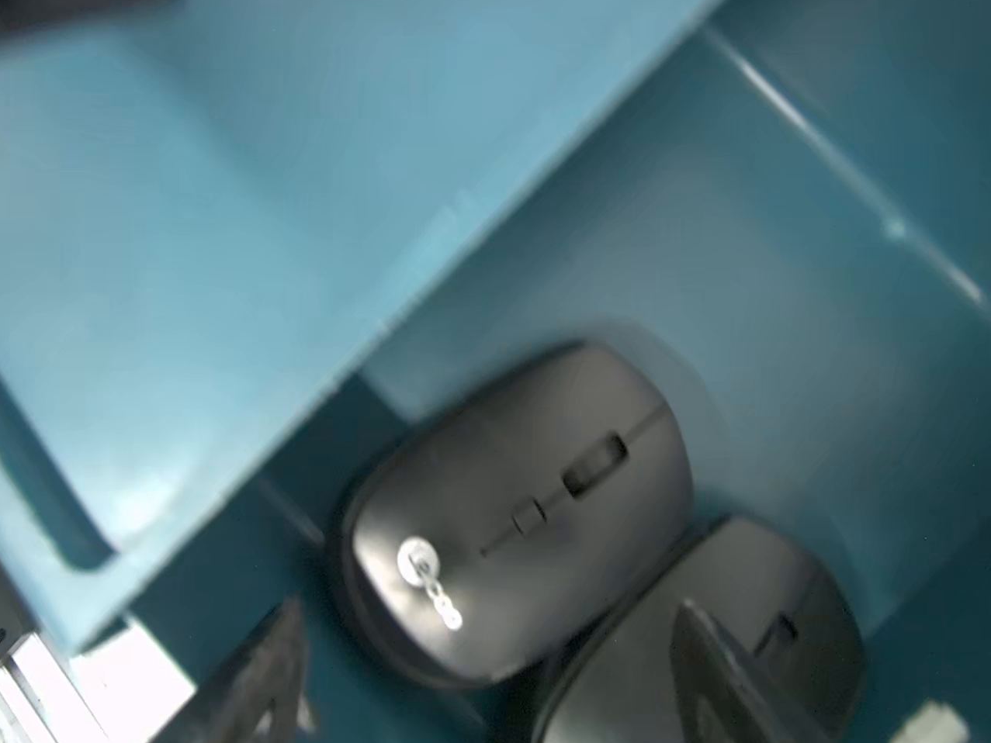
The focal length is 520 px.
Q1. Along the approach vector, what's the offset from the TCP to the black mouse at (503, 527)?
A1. 4.2cm

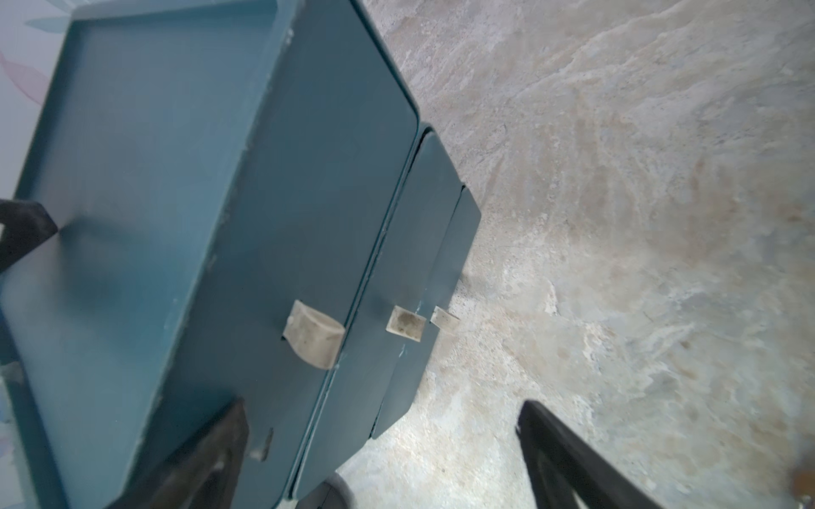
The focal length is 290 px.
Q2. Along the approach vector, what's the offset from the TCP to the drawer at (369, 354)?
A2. 5.6cm

